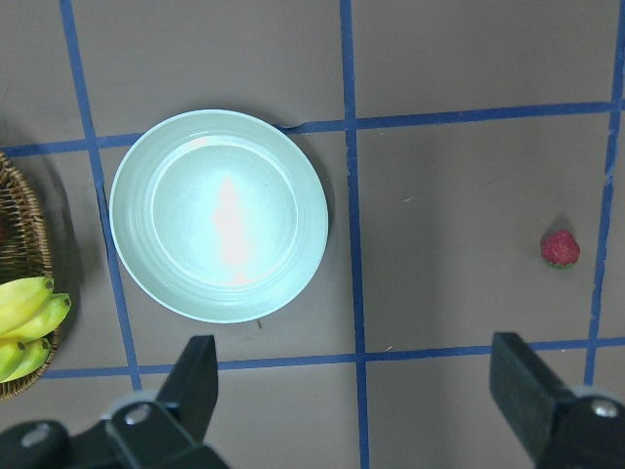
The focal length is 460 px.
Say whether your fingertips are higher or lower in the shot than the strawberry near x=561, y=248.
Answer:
The fingertips are lower in the shot.
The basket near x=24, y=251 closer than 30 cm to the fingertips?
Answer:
no
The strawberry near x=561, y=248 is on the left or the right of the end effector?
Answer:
Confirmed: right.
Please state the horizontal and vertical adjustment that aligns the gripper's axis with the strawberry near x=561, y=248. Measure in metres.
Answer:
The gripper should go 0.203 m right and 0.028 m down.
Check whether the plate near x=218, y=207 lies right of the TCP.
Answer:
no
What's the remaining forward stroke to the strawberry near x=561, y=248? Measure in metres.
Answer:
0.261 m.
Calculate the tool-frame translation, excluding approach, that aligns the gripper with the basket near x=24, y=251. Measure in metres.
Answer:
Aligning the claw with the basket near x=24, y=251 in the gripper frame takes 0.301 m left and 0.036 m down.
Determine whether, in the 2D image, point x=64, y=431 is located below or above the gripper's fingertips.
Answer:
Point x=64, y=431 appears below the gripper's fingertips in the 2D image.
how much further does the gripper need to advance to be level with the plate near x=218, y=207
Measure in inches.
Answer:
Something like 10.8 in.
